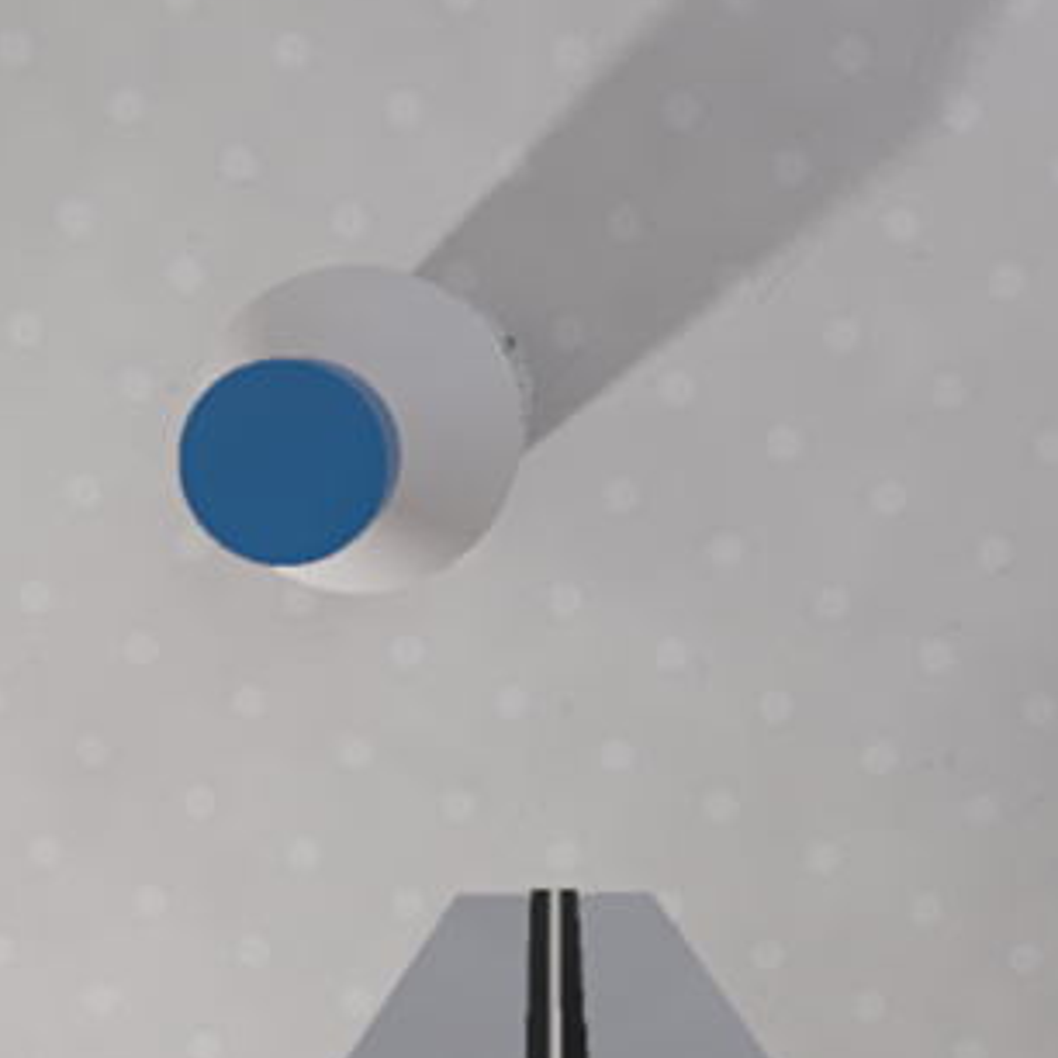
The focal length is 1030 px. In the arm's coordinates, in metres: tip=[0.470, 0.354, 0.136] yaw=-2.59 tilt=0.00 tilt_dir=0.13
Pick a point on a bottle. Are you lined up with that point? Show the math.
Bottle: pixel (330, 444)
Where the gripper would land: (551, 534)
Offset right in the image ≈ -0.031 m
Offset up in the image ≈ 0.049 m
Image right, in the arm's axes = (cos(yaw), sin(yaw)) = (cos(-2.59), sin(-2.59)) = (-0.852, -0.524)
Image up, in the arm's axes = (-sin(yaw), cos(yaw)) = (0.524, -0.852)
Move = offset right * image right + offset up * image up = -0.031 * (-0.852, -0.524) + 0.049 * (0.524, -0.852) = (0.052, -0.026) m
Target = tip + move = (0.470, 0.354) + (0.052, -0.026) = (0.522, 0.328) m
Length of the move = sqrt(0.052^2 + (-0.026)^2) = 0.058 m
Lined up (within 0.02 m)? 0.058 >= 0.02, so no
